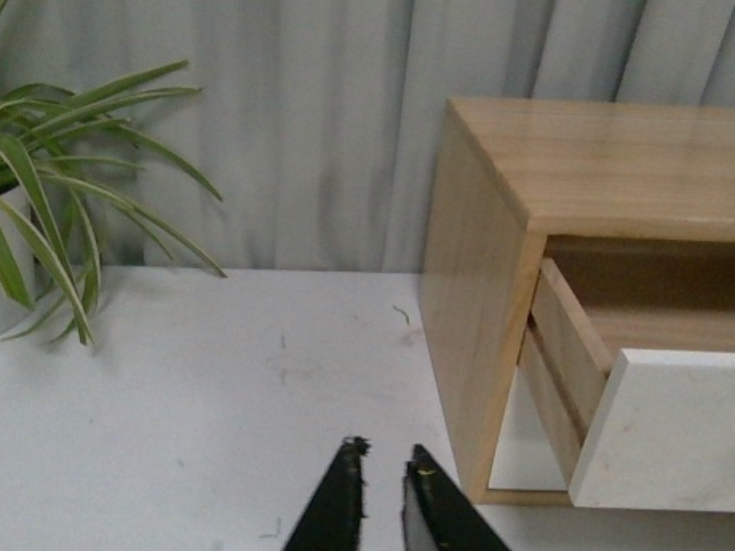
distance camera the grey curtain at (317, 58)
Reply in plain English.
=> Roughly 58.1 centimeters.
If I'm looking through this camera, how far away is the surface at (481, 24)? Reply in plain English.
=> Roughly 56.6 centimeters from the viewpoint.
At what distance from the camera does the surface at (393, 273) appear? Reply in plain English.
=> Estimated at 71.0 centimeters.
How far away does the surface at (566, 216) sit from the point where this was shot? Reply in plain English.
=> About 32.9 centimeters.
